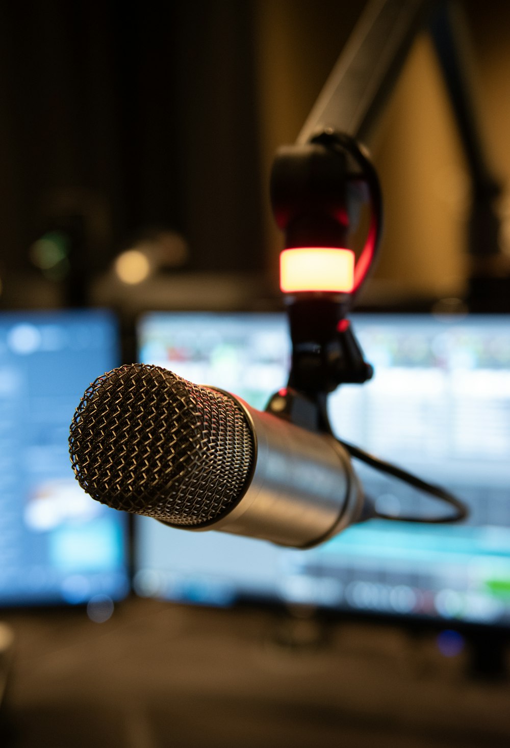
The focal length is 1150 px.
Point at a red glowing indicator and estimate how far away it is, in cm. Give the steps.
Location: (316, 270)
Endpoints: (280, 270), (353, 269)
Apparent size = sqrt((353 - 280)^2 + (270 - 269)^2) = 73 px
Real size: about 3.5 cm
Distance = focal length * real size / apparent size = 1150 * 3.5 / 73 = 55.1 cm
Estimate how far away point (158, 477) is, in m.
0.459
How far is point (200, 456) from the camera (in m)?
0.462
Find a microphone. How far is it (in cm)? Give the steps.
Location: (208, 460)
Endpoints: (73, 417), (363, 509)
Apparent size = sqrt((363 - 73)^2 + (509 - 417)^2) = 304 px
Real size: about 12.8 cm
Distance = focal length * real size / apparent size = 1150 * 12.8 / 304 = 48.4 cm
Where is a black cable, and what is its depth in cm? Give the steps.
Location: (412, 482)
Endpoints: (337, 441), (460, 519)
Apparent size = sqrt((460 - 337)^2 + (519 - 441)^2) = 146 px
Real size: about 7.5 cm
Distance = focal length * real size / apparent size = 1150 * 7.5 / 146 = 59.1 cm
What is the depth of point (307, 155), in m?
0.546
